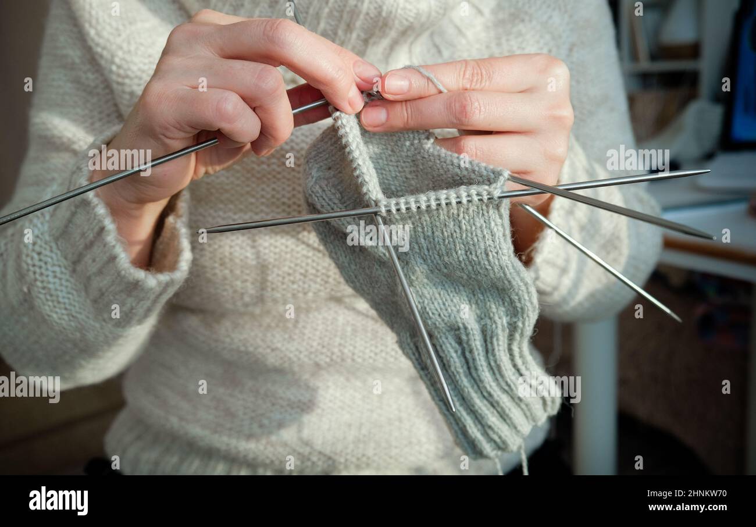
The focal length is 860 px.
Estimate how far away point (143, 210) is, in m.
0.403
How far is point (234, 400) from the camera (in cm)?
47.1
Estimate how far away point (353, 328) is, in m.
0.467
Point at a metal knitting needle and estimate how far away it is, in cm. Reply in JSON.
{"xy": [501, 196], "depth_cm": 35.3}
